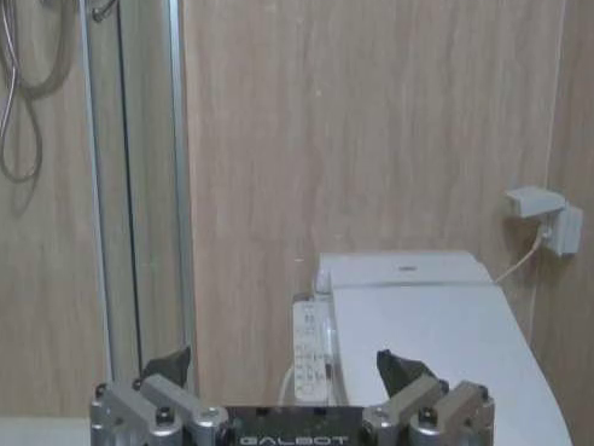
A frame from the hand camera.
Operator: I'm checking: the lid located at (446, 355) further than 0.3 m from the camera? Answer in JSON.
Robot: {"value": true}
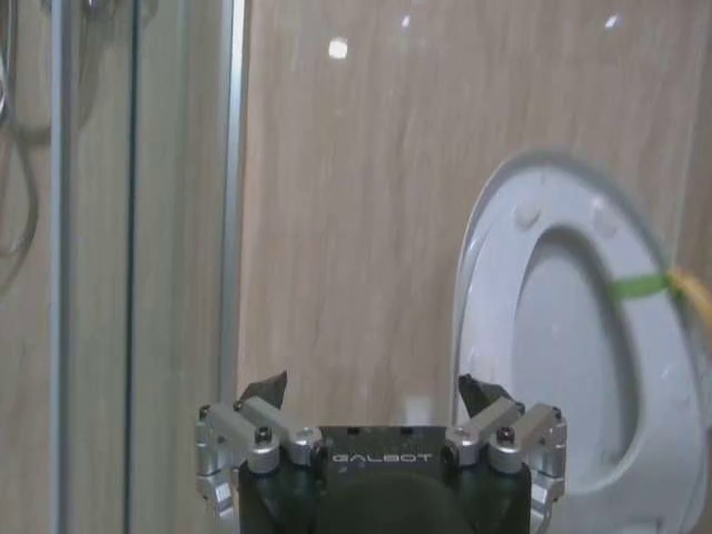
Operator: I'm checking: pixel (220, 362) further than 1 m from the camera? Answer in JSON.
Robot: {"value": false}
